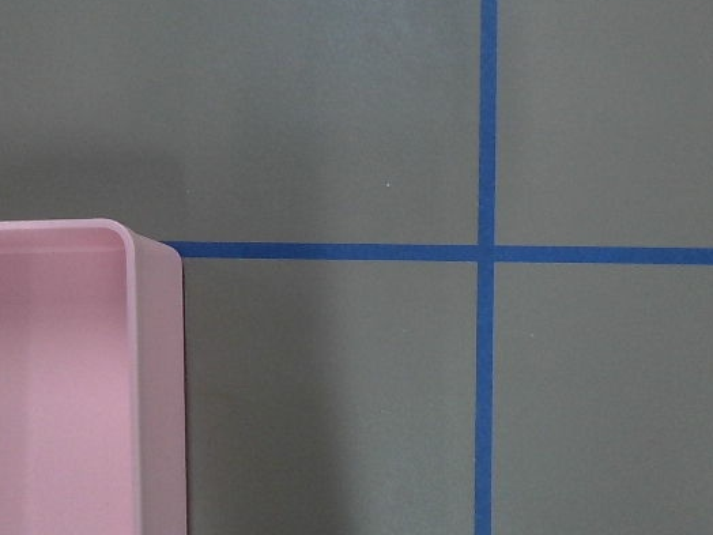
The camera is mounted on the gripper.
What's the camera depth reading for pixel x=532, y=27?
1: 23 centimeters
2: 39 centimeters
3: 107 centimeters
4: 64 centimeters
2
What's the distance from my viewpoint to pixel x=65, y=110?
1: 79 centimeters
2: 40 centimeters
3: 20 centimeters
2
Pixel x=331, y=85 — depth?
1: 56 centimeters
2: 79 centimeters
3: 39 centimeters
3
